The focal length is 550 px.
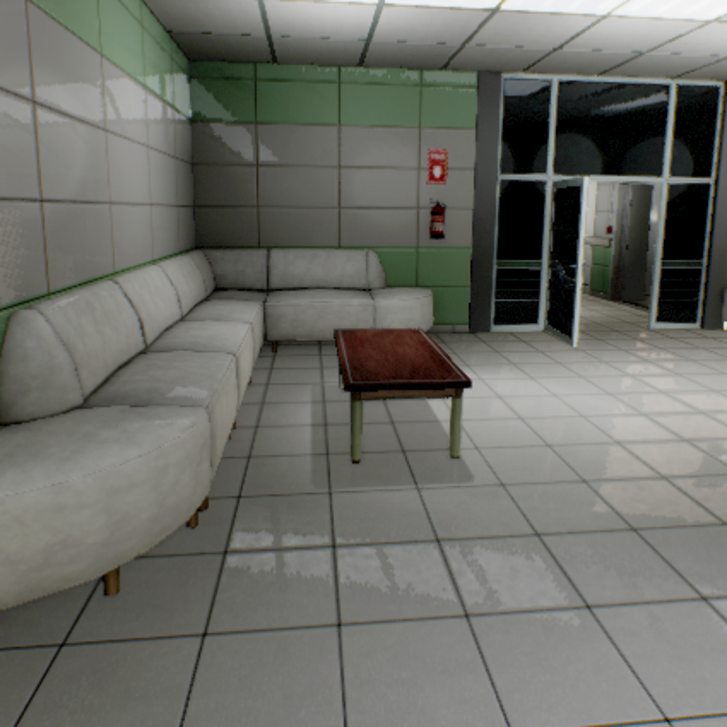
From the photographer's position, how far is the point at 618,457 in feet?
11.9

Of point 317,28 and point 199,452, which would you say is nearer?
point 199,452

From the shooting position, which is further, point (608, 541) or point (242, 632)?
point (608, 541)

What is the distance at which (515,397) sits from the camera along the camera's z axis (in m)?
4.75

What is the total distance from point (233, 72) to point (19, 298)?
464 centimetres

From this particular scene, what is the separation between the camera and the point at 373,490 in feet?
10.6

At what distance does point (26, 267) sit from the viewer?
2.70 metres

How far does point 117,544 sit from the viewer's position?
2.28 m

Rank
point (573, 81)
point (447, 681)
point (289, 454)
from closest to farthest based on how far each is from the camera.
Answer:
point (447, 681), point (289, 454), point (573, 81)

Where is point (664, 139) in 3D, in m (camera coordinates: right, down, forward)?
(3.96, -2.96, 6.81)

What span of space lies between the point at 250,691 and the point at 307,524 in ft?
3.21

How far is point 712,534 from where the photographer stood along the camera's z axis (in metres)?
2.82

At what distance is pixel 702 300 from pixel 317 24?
6213 millimetres

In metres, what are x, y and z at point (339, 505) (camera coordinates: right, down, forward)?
(-0.13, 0.74, 3.07)

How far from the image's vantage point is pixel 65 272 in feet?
10.3

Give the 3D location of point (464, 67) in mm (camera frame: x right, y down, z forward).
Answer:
(1213, -3560, 6148)

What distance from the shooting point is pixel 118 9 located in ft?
12.4

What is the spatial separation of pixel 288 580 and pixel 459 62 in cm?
578

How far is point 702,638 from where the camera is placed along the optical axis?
7.13 feet

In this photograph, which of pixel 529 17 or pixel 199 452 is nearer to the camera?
pixel 199 452

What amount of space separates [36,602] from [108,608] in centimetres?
30

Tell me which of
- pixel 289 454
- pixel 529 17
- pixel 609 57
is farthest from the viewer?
pixel 609 57

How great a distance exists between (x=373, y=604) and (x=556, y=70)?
6.41 meters
